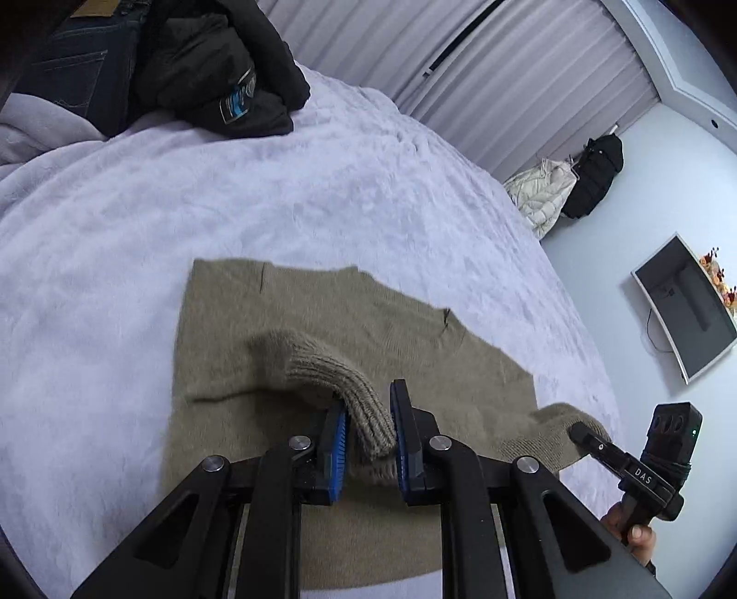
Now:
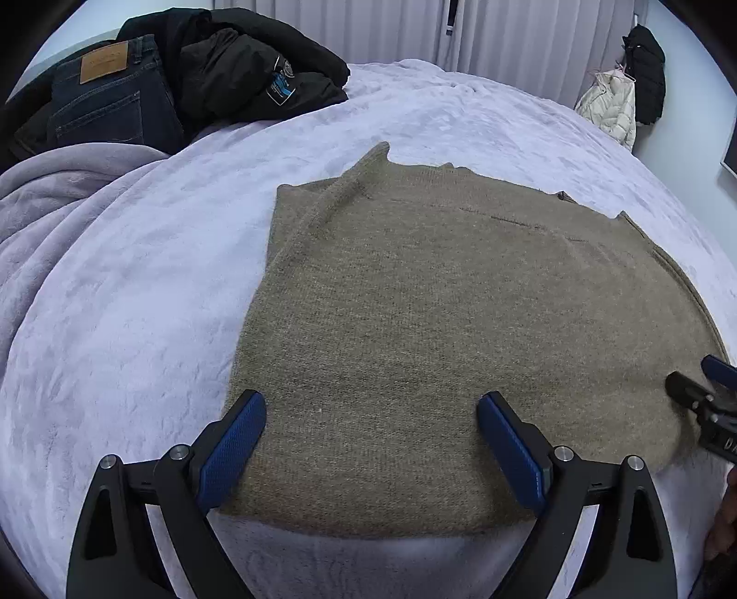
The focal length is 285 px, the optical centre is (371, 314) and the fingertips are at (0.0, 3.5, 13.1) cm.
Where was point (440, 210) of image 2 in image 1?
[328, 332]
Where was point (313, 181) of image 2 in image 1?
[225, 258]
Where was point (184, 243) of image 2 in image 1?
[99, 305]
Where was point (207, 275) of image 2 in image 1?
[121, 360]
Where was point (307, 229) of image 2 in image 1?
[212, 339]
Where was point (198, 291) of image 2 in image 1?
[112, 380]
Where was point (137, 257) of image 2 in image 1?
[52, 304]
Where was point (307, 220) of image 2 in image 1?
[213, 324]
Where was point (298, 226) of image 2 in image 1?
[205, 329]
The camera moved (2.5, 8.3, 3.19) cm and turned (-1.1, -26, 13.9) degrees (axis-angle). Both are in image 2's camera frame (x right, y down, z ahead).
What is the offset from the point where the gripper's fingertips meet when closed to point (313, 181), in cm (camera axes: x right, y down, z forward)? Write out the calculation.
In image 1: (225, 258)
Lens distortion: too large to triangulate
Estimated depth ≈ 22.0 cm
Right of the camera ≈ -4.9 cm
Down from the camera ≈ -11.3 cm
Offset = (right, down, depth) - fingertips = (-4.9, -11.3, 22.0) - (0.0, 3.5, 13.1) = (-4.9, -14.8, 8.9) cm
Would the fingertips close on that exact spot? no
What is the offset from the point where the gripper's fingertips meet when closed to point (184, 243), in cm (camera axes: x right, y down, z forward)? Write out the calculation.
In image 1: (99, 305)
Lens distortion: too large to triangulate
Estimated depth ≈ 17.7 cm
Right of the camera ≈ -14.1 cm
Down from the camera ≈ -5.4 cm
Offset = (right, down, depth) - fingertips = (-14.1, -5.4, 17.7) - (0.0, 3.5, 13.1) = (-14.1, -8.9, 4.6) cm
Would the fingertips close on that exact spot? no
